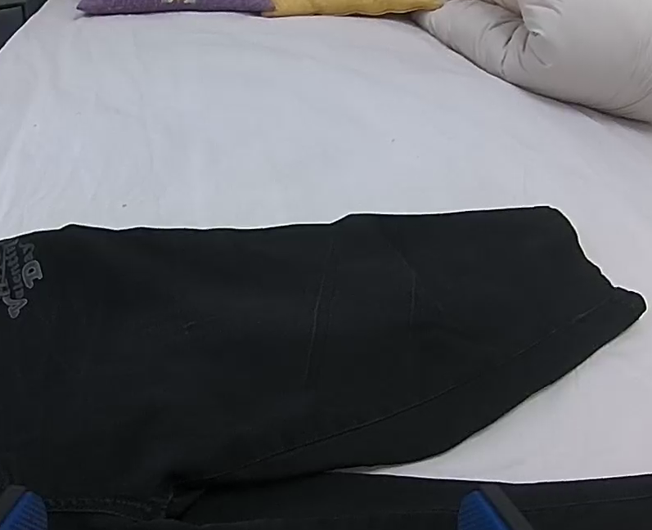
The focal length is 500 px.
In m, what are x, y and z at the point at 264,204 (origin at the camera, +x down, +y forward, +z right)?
(-0.053, 0.442, -0.053)

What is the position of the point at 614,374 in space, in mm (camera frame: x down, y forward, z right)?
(80, 367, 245)

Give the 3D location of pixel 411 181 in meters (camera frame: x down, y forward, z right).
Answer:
(-0.089, 0.525, 0.091)

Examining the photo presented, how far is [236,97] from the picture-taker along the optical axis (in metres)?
0.605

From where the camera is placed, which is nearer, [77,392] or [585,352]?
[77,392]

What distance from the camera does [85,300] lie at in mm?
300

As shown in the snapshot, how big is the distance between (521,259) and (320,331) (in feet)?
0.656

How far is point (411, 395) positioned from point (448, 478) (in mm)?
56

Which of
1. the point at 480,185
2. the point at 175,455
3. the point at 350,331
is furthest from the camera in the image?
the point at 480,185

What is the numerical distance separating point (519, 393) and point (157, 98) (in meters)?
0.511

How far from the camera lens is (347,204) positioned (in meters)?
0.468

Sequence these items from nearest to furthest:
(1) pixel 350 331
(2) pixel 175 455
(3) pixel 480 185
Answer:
(2) pixel 175 455, (1) pixel 350 331, (3) pixel 480 185

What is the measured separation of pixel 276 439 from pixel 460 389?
12.4cm

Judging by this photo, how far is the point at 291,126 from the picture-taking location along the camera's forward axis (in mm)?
566

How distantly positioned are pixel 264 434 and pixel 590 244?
0.441 m

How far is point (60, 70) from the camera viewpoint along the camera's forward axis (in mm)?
620

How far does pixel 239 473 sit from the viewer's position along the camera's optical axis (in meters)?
0.229

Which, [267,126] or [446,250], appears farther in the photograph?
[267,126]

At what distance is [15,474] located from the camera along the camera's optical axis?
20.2 cm

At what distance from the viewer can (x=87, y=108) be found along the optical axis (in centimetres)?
53.2

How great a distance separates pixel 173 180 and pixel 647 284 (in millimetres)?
509

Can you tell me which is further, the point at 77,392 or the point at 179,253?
the point at 179,253

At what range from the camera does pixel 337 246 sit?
38.1 centimetres
